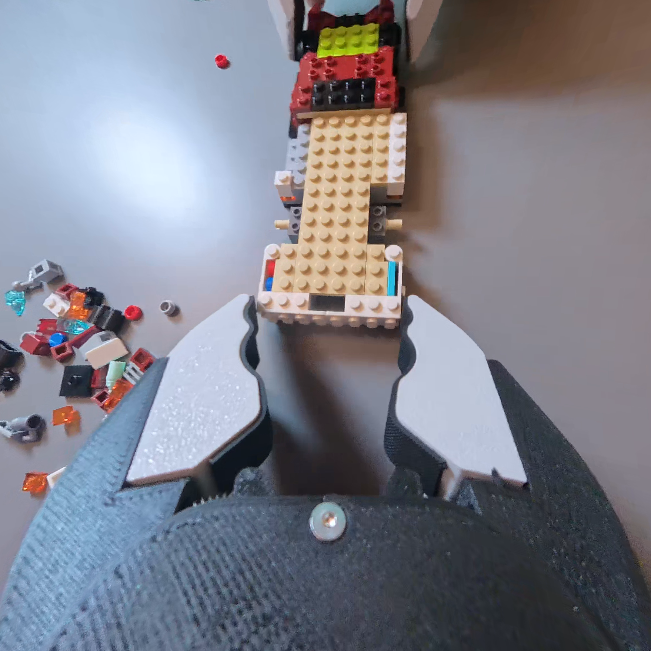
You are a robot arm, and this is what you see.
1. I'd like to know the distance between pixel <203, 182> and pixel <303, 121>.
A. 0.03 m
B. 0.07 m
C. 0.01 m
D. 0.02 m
B
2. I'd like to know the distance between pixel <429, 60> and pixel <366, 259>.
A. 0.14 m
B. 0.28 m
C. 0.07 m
A
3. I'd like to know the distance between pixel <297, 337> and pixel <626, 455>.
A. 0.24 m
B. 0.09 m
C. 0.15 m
C
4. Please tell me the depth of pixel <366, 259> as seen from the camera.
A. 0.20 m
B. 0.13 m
B
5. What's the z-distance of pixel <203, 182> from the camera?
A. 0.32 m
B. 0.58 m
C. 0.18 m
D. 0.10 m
C
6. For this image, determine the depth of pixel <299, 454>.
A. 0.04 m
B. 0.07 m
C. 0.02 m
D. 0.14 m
D
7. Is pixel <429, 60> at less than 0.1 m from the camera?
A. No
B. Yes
A
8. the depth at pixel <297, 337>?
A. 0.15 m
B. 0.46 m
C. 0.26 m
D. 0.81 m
A
